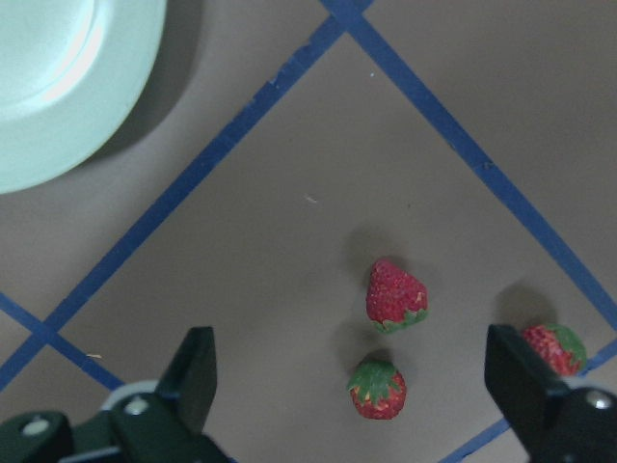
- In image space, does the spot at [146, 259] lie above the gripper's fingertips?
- Yes.
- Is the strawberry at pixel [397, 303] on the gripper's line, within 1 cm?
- No.
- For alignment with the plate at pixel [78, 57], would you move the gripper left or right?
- left
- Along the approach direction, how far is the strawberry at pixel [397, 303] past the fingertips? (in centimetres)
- Around 6.1 cm to go.
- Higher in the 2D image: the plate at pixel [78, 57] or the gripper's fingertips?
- The plate at pixel [78, 57] is higher in the 2D image.
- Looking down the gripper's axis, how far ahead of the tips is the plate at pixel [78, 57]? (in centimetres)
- 6.0 cm more.
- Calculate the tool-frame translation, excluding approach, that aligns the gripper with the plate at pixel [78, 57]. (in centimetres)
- The gripper should go 11.8 cm left and 10.5 cm up.
